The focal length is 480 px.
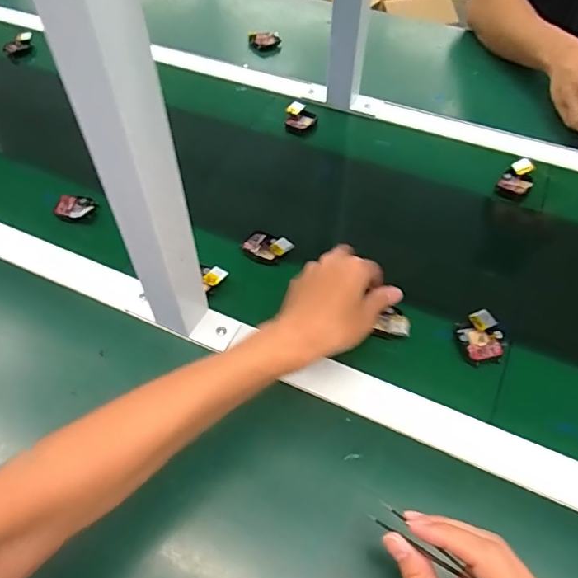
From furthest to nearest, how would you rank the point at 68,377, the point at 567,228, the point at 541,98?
the point at 567,228
the point at 541,98
the point at 68,377

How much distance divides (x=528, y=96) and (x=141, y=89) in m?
0.671

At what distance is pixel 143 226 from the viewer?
0.364 meters

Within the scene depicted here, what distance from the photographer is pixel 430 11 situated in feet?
6.050

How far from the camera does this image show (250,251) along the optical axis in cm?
53.5

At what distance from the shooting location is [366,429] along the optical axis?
0.414m

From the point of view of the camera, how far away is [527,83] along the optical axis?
2.494ft

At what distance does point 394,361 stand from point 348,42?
1.420 feet

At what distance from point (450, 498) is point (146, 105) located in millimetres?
364

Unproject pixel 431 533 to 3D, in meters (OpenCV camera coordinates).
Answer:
(0.085, 0.146, 0.287)

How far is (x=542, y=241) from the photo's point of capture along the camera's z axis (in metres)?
1.221

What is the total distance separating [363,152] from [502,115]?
0.236 m

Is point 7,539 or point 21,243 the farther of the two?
point 21,243

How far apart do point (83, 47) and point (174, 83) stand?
0.521 meters

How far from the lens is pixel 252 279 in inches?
20.90

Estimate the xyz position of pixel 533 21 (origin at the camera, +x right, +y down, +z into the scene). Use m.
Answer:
(0.352, -0.386, 0.708)

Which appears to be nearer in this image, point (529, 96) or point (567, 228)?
point (529, 96)

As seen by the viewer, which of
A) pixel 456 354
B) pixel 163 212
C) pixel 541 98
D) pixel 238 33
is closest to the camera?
pixel 163 212

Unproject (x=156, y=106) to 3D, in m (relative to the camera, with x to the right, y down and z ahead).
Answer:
(-0.085, -0.117, 0.312)

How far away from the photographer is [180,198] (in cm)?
37.9

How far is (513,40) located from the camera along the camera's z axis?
2.428 feet

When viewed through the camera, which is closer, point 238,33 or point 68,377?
point 68,377

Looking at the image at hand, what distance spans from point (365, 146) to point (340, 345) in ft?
1.380
